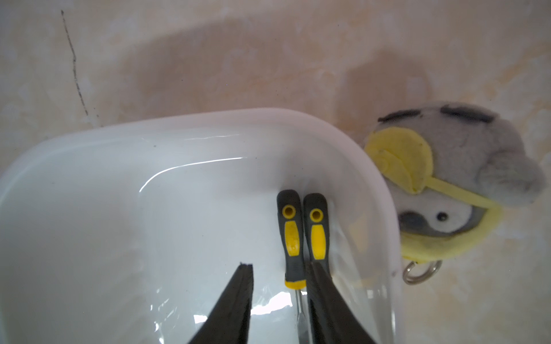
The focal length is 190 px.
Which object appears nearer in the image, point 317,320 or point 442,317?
point 317,320

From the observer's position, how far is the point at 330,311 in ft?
0.221

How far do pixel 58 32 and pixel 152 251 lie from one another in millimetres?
157

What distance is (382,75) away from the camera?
0.429ft

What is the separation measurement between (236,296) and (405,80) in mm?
156

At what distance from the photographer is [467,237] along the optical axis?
8.6 cm

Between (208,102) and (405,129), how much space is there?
0.390ft

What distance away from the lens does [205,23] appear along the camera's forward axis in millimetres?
131

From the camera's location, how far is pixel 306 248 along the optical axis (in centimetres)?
13.2

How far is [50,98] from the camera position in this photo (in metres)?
0.137

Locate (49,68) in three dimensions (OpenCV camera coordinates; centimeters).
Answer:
(-15.9, -6.6, 13.5)

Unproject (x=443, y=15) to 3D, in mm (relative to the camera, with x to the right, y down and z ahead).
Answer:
(111, -95, 127)

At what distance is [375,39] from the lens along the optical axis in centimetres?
12.9

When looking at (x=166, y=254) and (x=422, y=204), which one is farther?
(x=166, y=254)

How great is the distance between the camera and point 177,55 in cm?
13.2

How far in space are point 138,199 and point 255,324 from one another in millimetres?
121
